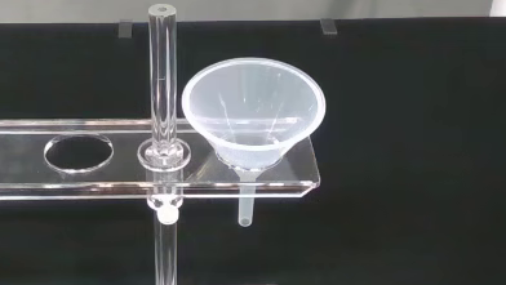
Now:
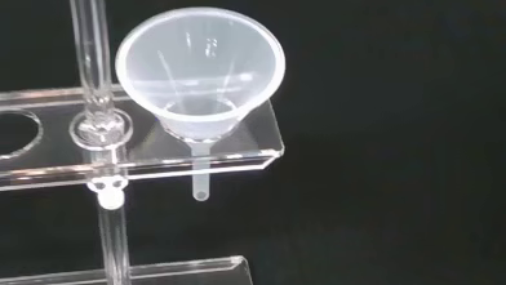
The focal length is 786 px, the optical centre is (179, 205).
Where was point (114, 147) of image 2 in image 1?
[173, 170]
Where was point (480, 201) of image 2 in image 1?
[503, 254]
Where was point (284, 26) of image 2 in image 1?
[333, 86]
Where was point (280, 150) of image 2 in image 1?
[317, 182]
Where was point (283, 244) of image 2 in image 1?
[316, 278]
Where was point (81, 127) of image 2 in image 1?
[147, 151]
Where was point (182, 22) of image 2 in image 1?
[240, 69]
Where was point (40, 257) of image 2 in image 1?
[96, 272]
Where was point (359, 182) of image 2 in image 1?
[391, 229]
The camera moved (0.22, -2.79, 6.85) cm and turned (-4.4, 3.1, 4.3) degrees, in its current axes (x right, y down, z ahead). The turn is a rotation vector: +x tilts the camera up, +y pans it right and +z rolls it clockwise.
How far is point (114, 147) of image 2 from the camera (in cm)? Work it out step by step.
In image 1: (173, 170)
Lens distortion: small
Without the rotation = (173, 170) rotated by (4.4, -3.1, -4.3) degrees = (125, 111)
Parallax in y = 111 - 147 = -36 px
Pixels from centre = 111 - 205 = -94 px
Depth = (focal length * move down - pixels from centre * move ahead) / parallax = (786 * (-2.79) - (-94) * 6.85) / (-36) = (-2192.94 - (-643.9)) / (-36) = -1549.04 / (-36) = 43.0 cm
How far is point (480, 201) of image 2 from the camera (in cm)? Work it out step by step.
In image 1: (503, 254)
Lens distortion: small
Without the rotation = (503, 254) rotated by (4.4, -3.1, -4.3) degrees = (455, 171)
Parallax in y = 171 - 201 = -30 px
Pixels from centre = 171 - 205 = -34 px
Depth = (focal length * move down - pixels from centre * move ahead) / parallax = (786 * (-2.79) - (-34) * 6.85) / (-30) = (-2192.94 - (-232.9)) / (-30) = -1960.04 / (-30) = 65.3 cm
